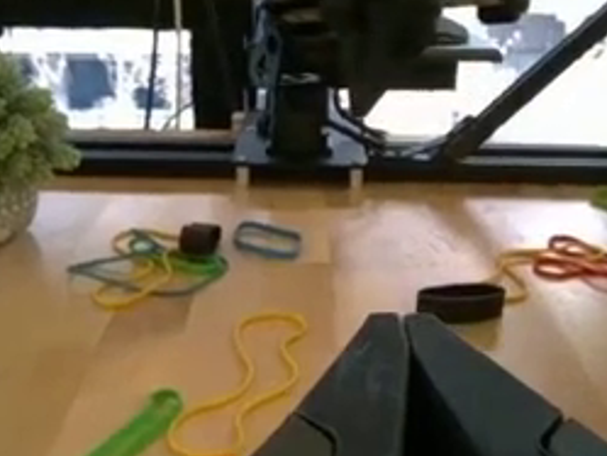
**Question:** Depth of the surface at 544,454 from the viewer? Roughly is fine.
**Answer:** Depth: 7 cm.

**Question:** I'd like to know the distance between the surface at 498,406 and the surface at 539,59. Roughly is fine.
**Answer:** Looks like 69 cm.

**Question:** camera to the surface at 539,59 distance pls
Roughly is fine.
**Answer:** Close to 72 cm.

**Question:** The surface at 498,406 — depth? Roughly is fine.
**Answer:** I'd say 8 cm.

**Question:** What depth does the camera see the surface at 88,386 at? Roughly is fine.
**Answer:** Roughly 42 cm from the viewpoint.

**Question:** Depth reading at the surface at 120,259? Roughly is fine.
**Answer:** Its depth is about 57 cm.

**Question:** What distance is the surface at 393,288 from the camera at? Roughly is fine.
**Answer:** That's 54 cm.

